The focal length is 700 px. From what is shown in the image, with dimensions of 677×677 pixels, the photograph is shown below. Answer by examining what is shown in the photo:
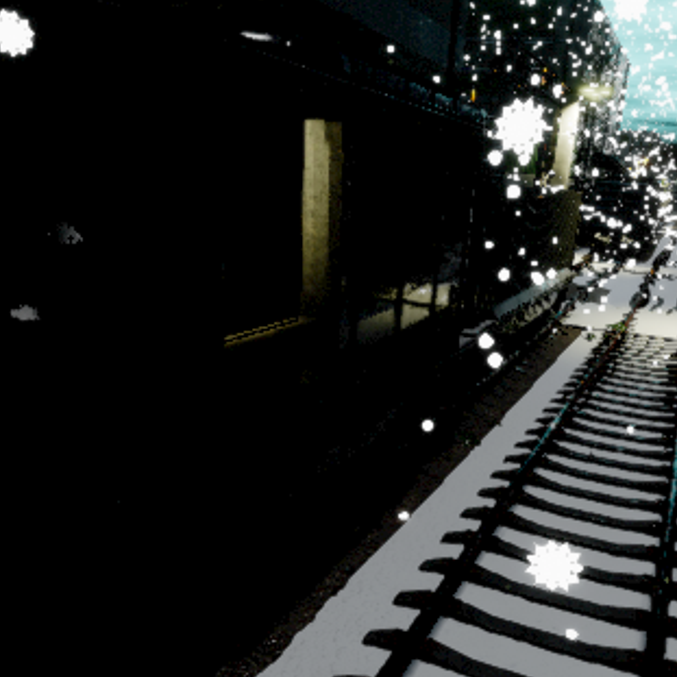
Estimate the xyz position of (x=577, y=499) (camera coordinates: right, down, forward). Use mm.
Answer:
(3457, 2323, 9531)

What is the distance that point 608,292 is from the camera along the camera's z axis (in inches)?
1294

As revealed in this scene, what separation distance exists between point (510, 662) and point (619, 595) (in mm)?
1909

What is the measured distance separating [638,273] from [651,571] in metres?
36.5

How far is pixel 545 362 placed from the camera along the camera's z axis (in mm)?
17999

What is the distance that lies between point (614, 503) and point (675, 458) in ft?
6.09

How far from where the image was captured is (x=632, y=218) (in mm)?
44325

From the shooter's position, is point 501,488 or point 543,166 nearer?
point 501,488

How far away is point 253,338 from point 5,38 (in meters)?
8.51

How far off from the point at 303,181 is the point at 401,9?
10.3m

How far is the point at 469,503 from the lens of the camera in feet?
30.5

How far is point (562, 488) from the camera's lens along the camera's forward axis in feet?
32.0

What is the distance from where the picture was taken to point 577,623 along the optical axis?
6.55m

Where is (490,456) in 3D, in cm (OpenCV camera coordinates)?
(255, 198, 1125)

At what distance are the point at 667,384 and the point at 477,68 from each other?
36647mm

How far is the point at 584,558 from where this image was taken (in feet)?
25.9

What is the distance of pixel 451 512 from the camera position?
357 inches

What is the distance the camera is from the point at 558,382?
16.0 meters

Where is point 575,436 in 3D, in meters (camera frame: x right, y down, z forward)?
(4.22, 1.76, 11.92)
